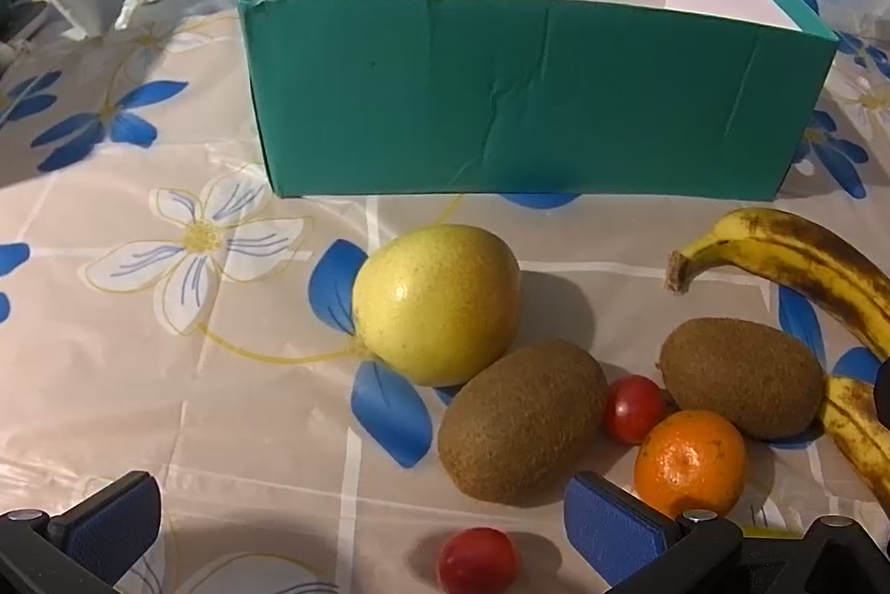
Question: For my lab report, what is the width of the yellow pear in centimetres?
Answer: 6.0

Question: Range to the orange in centimetres?
Answer: 18.5

